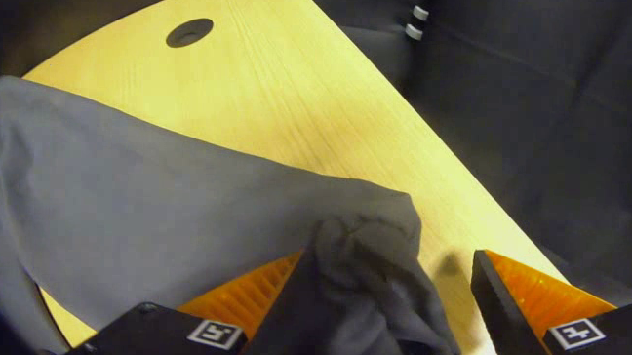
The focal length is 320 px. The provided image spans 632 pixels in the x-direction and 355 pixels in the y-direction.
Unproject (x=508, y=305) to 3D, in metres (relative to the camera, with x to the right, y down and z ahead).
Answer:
(0.061, 0.054, 0.086)

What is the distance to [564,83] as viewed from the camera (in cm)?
30.3

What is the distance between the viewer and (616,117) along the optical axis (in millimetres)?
266

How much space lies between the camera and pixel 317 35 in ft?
0.790

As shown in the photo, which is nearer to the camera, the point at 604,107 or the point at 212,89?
the point at 212,89

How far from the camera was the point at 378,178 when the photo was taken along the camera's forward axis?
168mm

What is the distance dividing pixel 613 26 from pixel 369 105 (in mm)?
338

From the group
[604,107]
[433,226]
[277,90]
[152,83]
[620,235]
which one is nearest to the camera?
[433,226]

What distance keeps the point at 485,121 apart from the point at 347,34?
29.6cm

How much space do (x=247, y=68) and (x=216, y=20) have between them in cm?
11.1

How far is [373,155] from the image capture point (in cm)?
17.6

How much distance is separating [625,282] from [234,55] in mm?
788

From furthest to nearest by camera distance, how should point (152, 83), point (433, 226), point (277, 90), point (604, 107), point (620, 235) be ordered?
point (620, 235) > point (604, 107) > point (152, 83) > point (277, 90) > point (433, 226)

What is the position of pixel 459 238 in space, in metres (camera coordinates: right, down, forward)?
(0.071, 0.038, 0.145)

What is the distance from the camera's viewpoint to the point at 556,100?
1.077 ft

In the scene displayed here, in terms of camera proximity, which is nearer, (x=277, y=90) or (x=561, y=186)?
(x=277, y=90)

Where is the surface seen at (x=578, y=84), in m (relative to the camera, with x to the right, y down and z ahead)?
(0.340, -0.128, 0.286)

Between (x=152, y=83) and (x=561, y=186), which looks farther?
(x=561, y=186)

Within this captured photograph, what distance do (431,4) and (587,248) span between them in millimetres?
589

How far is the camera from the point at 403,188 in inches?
6.38

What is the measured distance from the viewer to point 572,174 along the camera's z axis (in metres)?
0.373

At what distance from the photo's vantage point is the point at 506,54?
34.2 cm

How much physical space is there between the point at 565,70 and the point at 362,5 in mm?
342
